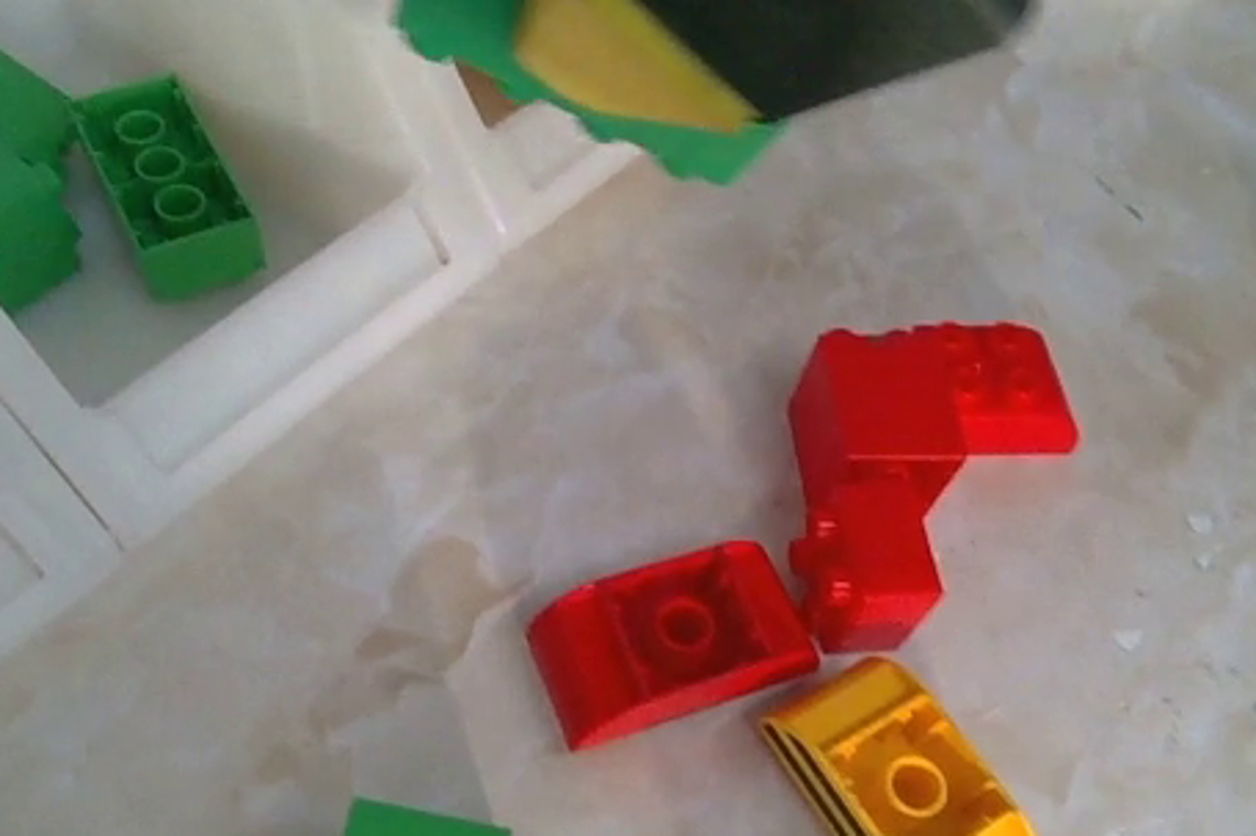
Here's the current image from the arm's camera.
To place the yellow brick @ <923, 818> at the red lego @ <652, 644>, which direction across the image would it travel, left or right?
left
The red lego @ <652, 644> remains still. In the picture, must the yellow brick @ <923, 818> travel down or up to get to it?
up
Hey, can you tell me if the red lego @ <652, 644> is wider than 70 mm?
no
